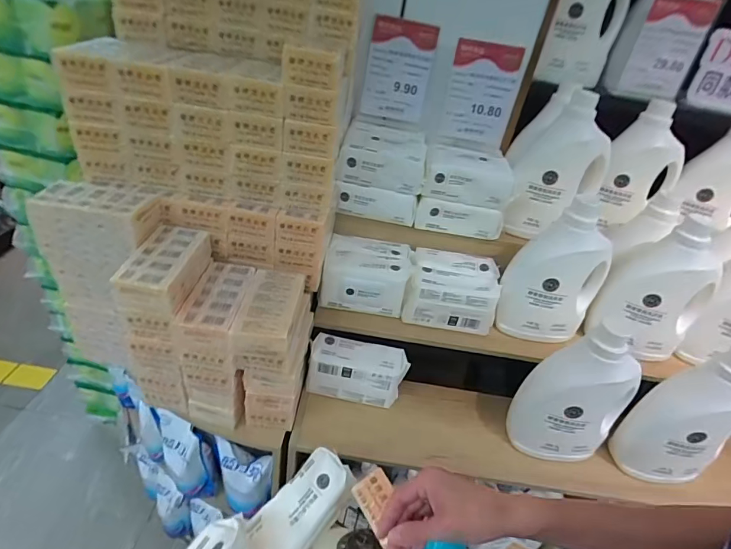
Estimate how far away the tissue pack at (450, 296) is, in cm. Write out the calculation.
Edges: (408, 283), (499, 298)
True size ≈ 20.3 cm
Size in pixels = √((499 - 408)² + (298 - 283)²) = 92 px
Focal length ≈ 420 px
Distance from the camera = focal length × true size / size in pixels = 420 × 20.3 / 92 = 92.7 cm
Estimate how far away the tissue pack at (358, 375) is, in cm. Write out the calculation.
Edges: (309, 354), (406, 374)
True size ≈ 20.3 cm
Size in pixels = √((406 - 309)² + (374 - 354)²) = 99 px
Distance from the camera = focal length × true size / size in pixels = 420 × 20.3 / 99 = 86.1 cm
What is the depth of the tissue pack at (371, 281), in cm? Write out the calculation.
Edges: (323, 265), (409, 278)
True size ≈ 19.0 cm
Size in pixels = √((409 - 323)² + (278 - 265)²) = 87 px
Distance from the camera = focal length × true size / size in pixels = 420 × 19.0 / 87 = 91.7 cm
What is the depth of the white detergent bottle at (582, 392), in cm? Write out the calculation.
Edges: (620, 326), (533, 456)
True size ≈ 28.8 cm
Size in pixels = √((620 - 533)² + (456 - 326)²) = 156 px
Distance from the camera = focal length × true size / size in pixels = 420 × 28.8 / 156 = 77.5 cm
